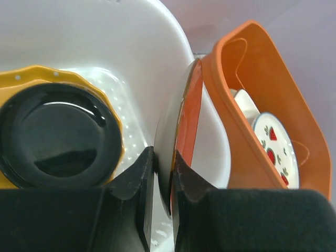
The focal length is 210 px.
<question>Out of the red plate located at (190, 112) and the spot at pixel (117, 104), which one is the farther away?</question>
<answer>The spot at pixel (117, 104)</answer>
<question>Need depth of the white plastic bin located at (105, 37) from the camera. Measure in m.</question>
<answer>0.293 metres</answer>
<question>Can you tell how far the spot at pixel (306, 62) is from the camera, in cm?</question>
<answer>51.8 centimetres</answer>
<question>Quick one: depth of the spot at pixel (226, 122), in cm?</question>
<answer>30.5 centimetres</answer>
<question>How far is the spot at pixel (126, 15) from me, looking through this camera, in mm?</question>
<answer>267 millimetres</answer>
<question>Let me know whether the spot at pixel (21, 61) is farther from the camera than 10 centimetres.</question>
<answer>Yes</answer>
